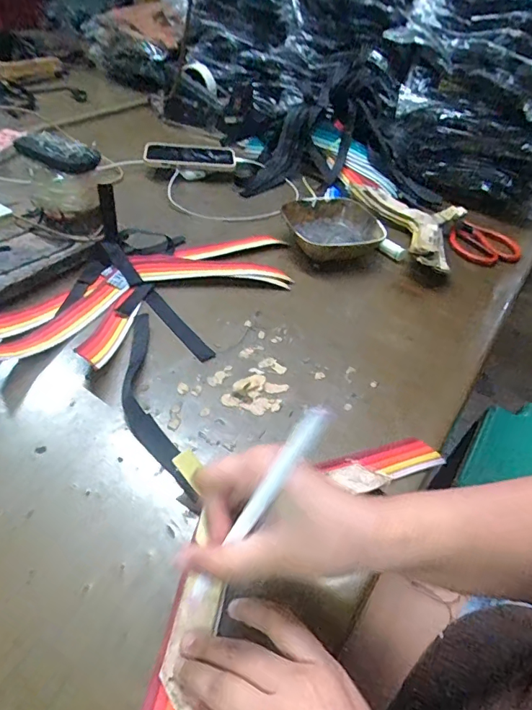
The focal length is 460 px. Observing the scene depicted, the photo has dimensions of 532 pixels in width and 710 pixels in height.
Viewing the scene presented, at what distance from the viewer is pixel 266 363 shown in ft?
1.56

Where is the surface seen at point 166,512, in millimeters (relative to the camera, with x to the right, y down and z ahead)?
(-75, 119, 348)

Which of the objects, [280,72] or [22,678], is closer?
[22,678]

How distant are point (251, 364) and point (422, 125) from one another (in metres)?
0.54

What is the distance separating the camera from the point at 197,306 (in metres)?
0.53

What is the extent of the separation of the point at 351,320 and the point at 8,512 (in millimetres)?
391

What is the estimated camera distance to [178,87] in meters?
0.92

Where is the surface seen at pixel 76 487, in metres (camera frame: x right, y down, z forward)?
(-0.148, 0.103, 0.360)

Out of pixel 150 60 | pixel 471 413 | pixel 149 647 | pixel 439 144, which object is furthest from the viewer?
pixel 471 413

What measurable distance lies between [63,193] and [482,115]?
0.61 metres

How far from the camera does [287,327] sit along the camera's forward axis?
0.52 m

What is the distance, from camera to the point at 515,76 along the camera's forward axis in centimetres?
62.3

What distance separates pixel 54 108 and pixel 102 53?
0.864ft

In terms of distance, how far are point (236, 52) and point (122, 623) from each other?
104.4 cm

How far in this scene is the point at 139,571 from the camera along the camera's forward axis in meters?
0.32

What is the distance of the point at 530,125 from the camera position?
64.9 centimetres

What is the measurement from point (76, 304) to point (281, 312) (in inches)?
9.20

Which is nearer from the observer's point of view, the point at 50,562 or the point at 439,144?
the point at 50,562

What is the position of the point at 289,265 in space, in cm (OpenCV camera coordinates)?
(3.1, -11.7, 61.0)

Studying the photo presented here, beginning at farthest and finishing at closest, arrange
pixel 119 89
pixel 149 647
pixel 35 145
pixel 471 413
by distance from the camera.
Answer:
pixel 471 413 > pixel 119 89 > pixel 35 145 > pixel 149 647

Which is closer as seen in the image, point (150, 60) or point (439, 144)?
point (439, 144)

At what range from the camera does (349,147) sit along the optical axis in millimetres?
807

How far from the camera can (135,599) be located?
305 millimetres
